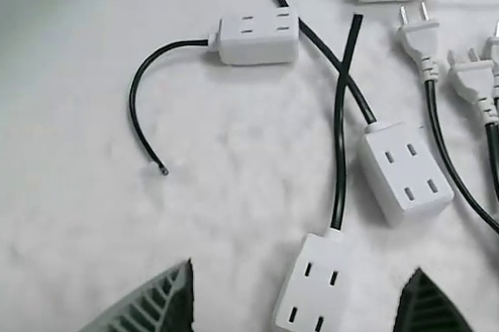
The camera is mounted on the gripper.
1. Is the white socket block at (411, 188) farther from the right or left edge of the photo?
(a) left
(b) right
a
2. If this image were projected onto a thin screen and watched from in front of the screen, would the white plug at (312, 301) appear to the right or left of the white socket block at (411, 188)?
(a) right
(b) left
b
